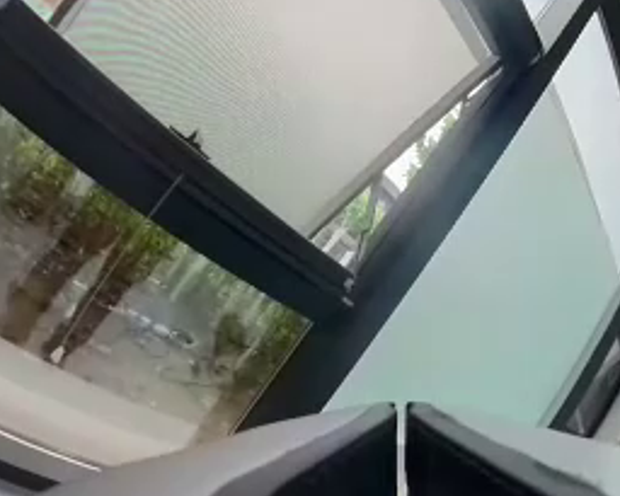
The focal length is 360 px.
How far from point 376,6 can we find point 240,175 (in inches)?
21.27

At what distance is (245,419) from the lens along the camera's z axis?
83.9 centimetres

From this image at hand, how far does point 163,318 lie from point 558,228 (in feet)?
4.496

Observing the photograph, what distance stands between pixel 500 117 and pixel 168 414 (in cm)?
114.9

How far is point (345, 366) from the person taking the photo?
2.574ft

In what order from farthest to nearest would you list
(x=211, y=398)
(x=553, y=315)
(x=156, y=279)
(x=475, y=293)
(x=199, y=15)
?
1. (x=553, y=315)
2. (x=475, y=293)
3. (x=211, y=398)
4. (x=156, y=279)
5. (x=199, y=15)

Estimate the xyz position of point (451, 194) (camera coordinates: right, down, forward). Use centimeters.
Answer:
(31.2, -11.9, 76.4)

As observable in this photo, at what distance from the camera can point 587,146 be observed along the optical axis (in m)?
1.199

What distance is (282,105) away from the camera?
2.854 feet

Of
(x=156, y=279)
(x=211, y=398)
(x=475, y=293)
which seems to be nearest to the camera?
(x=156, y=279)

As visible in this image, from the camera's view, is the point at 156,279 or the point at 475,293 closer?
the point at 156,279

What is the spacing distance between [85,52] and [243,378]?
0.853 m

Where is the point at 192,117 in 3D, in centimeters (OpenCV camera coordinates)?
(-28.2, -30.1, 84.0)

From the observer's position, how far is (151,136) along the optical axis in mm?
539

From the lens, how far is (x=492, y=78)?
2.739 ft

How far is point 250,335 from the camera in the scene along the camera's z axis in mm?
962

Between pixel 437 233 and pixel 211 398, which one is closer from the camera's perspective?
pixel 437 233

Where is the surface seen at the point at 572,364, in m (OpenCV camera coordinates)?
(1.447, 0.690, 1.676)

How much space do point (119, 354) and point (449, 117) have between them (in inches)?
41.07

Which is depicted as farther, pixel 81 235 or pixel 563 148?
pixel 563 148

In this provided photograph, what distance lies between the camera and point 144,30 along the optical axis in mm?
723

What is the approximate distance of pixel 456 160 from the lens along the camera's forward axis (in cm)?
77.1

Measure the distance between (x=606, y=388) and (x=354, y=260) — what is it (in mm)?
2433
